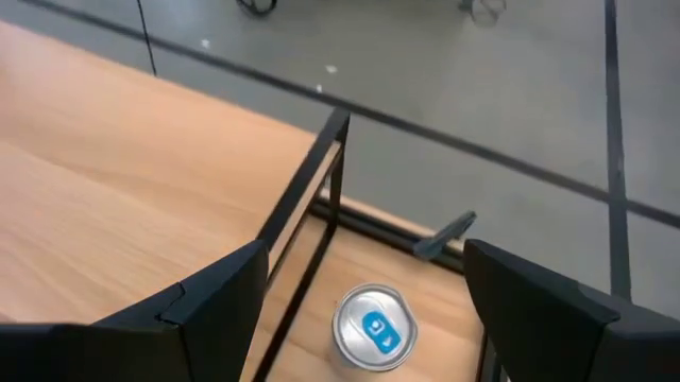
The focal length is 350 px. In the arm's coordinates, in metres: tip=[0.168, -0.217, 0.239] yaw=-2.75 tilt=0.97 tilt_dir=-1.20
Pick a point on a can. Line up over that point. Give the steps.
Can: pixel (374, 319)
Where the gripper would land: (348, 340)
Gap right in the image ≈ 0.017 m
Gap up in the image ≈ 0.012 m
Image right, in the arm's axes = (cos(yaw), sin(yaw)) = (cos(-2.75), sin(-2.75)) = (-0.924, -0.382)
Image up, in the arm's axes = (-sin(yaw), cos(yaw)) = (0.382, -0.924)
Move = gap right · image right + gap up · image up = 0.017 · (-0.924, -0.382) + 0.012 · (0.382, -0.924) = (-0.011, -0.018) m
Target = tip + move = (0.168, -0.217) + (-0.011, -0.018) = (0.157, -0.235) m
Distance to move = √((-0.011)² + (-0.018)²) = 0.021 m
Already lined up (within 0.02 m)? 0.021 ≥ 0.02, so no
